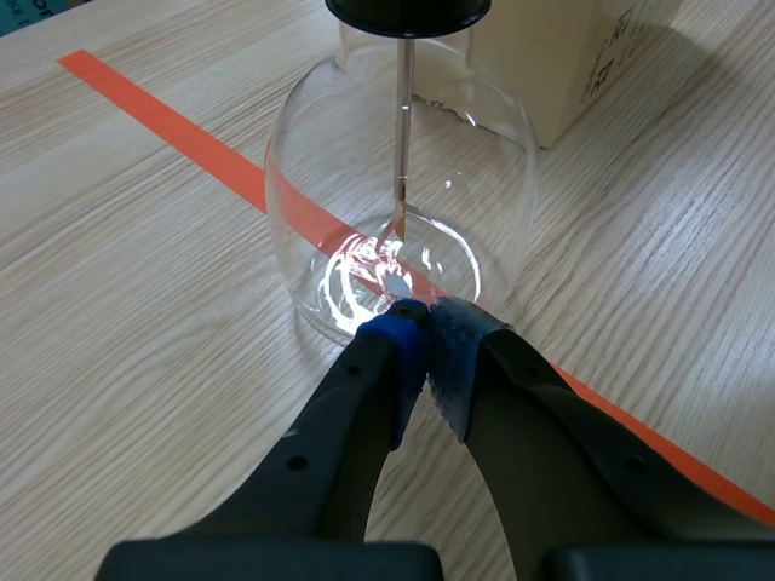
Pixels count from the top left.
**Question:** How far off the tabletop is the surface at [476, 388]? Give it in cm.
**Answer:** 7.4 cm

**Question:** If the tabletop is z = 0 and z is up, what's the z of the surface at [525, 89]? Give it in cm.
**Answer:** 2.9 cm

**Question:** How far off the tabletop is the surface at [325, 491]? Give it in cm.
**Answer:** 10.6 cm

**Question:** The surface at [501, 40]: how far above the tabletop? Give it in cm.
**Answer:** 4.8 cm

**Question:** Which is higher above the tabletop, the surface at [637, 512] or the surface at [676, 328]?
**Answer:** the surface at [637, 512]

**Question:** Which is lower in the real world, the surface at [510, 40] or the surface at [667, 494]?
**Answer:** the surface at [510, 40]

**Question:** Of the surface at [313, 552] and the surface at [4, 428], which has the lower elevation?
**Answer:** the surface at [4, 428]

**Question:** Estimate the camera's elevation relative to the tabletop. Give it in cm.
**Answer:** 16.9 cm

